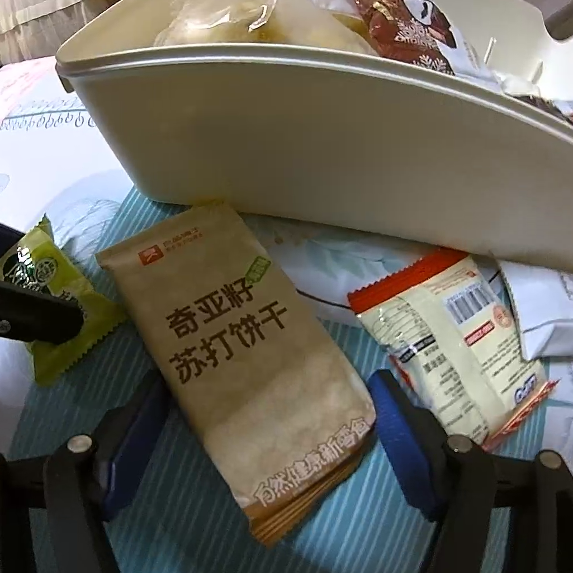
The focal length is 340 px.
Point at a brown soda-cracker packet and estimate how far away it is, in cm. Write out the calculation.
Location: (250, 363)
Endpoints: (177, 403), (320, 322)
Apparent span = √((320 - 177)² + (403 - 322)²) = 164 px
Real span ≈ 5.9 cm
Depth = focal length · real span / apparent span = 340 · 5.9 / 164 = 12.2 cm
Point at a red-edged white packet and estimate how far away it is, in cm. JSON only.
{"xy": [451, 340], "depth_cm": 11.9}
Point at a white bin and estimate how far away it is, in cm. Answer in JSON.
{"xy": [379, 145], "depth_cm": 9.8}
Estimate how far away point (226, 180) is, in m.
0.133
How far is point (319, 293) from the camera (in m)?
0.144
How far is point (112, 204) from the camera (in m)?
0.169
